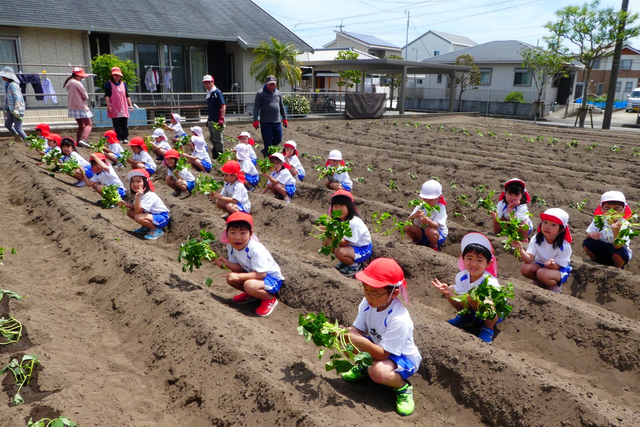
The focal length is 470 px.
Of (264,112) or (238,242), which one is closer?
(238,242)

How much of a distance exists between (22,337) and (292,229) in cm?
413

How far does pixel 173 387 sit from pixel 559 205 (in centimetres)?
728

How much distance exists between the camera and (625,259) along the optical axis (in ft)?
18.5

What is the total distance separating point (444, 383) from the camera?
384 cm

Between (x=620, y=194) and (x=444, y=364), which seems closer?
(x=444, y=364)

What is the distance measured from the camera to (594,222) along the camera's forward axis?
5.70m

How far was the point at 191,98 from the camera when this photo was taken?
18.6 metres

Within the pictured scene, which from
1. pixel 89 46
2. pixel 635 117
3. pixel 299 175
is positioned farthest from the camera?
pixel 635 117

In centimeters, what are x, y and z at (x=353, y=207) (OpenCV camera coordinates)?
(39, -7, 555)

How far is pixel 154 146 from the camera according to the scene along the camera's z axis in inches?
433

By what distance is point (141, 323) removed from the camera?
14.8ft

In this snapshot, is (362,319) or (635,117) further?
(635,117)

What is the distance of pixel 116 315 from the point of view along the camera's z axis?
15.6ft

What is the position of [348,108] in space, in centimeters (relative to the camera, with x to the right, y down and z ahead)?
(129, -473, 2106)

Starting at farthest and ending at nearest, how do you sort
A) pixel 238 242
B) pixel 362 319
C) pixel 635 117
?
pixel 635 117 > pixel 238 242 > pixel 362 319

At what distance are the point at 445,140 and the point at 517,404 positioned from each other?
505 inches

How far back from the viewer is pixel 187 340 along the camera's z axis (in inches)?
160

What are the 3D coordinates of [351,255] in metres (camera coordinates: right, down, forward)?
(0.38, 0.51, 5.59)

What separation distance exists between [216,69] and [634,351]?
21237mm

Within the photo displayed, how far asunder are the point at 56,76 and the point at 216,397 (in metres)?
16.1

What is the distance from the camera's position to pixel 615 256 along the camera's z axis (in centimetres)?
564

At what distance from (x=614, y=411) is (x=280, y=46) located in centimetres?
1994
